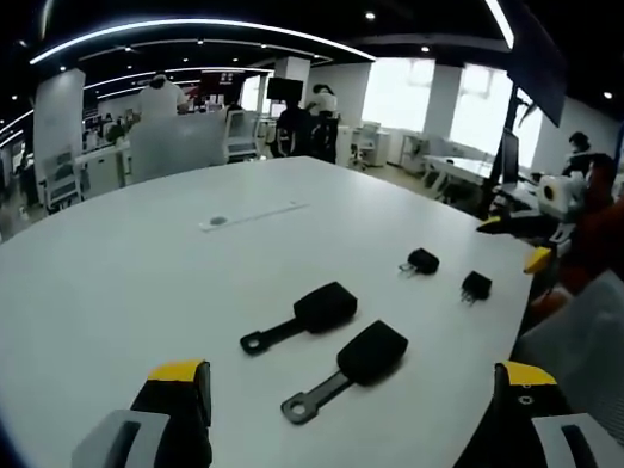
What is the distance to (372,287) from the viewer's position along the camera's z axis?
0.39 meters

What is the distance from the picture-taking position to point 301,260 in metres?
0.44

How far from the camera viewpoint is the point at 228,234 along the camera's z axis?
1.656 ft

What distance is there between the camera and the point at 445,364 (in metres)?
0.25

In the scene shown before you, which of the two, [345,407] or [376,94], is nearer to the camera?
[345,407]

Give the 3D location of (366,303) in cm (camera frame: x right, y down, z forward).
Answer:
(7.8, 10.2, 35.0)

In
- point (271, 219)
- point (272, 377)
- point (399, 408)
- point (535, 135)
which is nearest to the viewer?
point (399, 408)

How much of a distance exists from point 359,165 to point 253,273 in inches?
178.51

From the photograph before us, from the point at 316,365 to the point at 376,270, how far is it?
0.22 meters

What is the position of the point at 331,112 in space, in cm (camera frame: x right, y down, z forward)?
(22.7, -175.6, 336.1)

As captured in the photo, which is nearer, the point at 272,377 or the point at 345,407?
the point at 345,407

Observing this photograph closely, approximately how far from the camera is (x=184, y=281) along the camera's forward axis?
1.203ft

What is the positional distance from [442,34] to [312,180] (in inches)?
186.80

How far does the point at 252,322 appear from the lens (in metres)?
0.31

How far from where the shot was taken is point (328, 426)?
19.2 cm

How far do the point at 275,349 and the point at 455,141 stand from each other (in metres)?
4.93

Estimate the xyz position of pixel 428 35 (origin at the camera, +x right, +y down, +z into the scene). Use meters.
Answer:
(2.003, -3.825, 3.291)

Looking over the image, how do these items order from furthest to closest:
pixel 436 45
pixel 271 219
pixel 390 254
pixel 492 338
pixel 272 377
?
pixel 436 45 → pixel 271 219 → pixel 390 254 → pixel 492 338 → pixel 272 377

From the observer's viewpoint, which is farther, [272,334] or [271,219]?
[271,219]

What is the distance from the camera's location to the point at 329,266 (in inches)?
16.86

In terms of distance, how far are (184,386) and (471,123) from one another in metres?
5.01

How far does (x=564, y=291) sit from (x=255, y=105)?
6.89 m

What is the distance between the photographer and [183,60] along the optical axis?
4.80 meters
